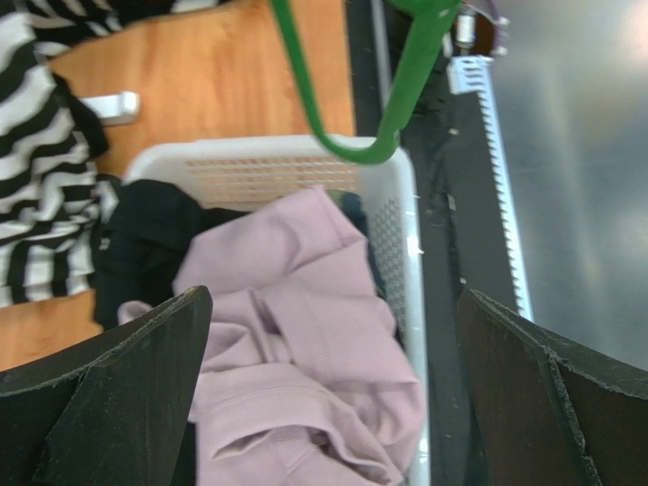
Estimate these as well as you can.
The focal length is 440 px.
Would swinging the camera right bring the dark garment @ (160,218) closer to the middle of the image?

no

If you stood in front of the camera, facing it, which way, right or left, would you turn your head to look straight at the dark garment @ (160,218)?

right

